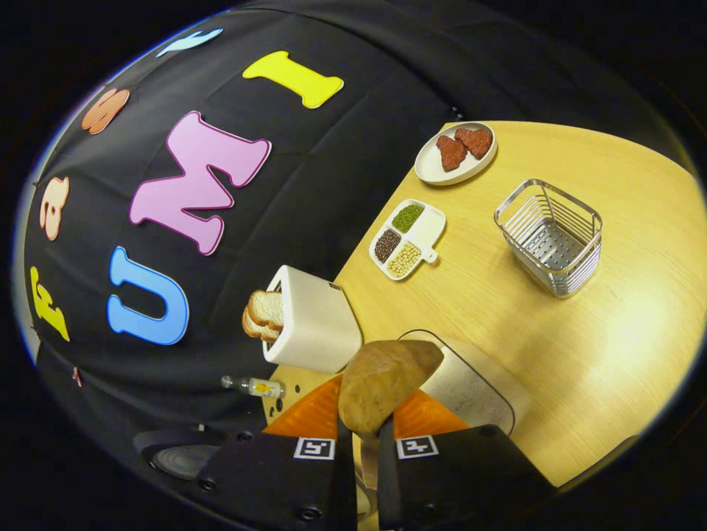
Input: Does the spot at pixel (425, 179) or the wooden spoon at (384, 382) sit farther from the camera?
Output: That would be the spot at pixel (425, 179).
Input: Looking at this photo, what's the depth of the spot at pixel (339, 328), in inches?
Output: Depth: 15.9 inches.
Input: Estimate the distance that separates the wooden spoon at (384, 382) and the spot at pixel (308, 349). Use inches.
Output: Somewhere around 12.2 inches.
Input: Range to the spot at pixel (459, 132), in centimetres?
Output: 41.9 centimetres.
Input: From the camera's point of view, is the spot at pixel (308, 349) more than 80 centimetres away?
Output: no
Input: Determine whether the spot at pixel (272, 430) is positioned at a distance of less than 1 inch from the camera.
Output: no
